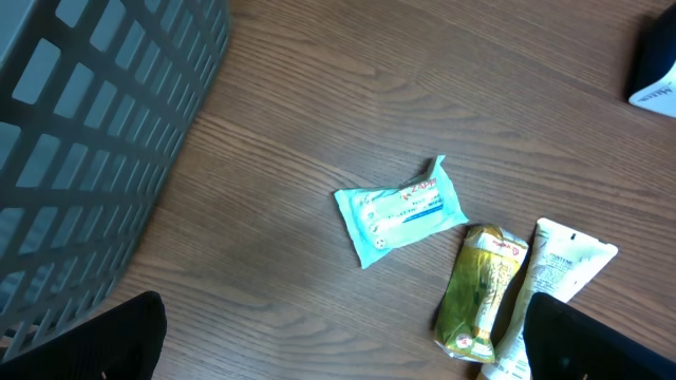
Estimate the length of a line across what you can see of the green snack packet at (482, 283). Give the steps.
Physical size: about 13.6 cm
Edges: (460, 358), (499, 227)
Size in the image = sqrt((499 - 460)^2 + (358 - 227)^2) = 137 px
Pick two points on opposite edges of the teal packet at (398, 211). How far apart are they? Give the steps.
Physical size: about 12.3 cm
Edges: (348, 230), (454, 190)
Size in the image = sqrt((454 - 348)^2 + (230 - 190)^2) = 113 px
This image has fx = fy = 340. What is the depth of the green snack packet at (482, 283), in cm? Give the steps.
Distance from the camera = focal length * physical size / size in the image = 340 * 13.6 / 137 = 33.8 cm
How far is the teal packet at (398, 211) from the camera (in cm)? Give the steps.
Distance from the camera = focal length * physical size / size in the image = 340 * 12.3 / 113 = 37.0 cm
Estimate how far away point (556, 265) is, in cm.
35.7
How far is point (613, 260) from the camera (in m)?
0.403
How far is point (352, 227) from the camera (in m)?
0.357
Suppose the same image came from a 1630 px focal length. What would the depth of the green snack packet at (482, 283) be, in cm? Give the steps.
Distance from the camera = focal length * physical size / size in the image = 1630 * 13.6 / 137 = 161.8 cm
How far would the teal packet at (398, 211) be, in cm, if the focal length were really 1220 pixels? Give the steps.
Distance from the camera = focal length * physical size / size in the image = 1220 * 12.3 / 113 = 132.8 cm
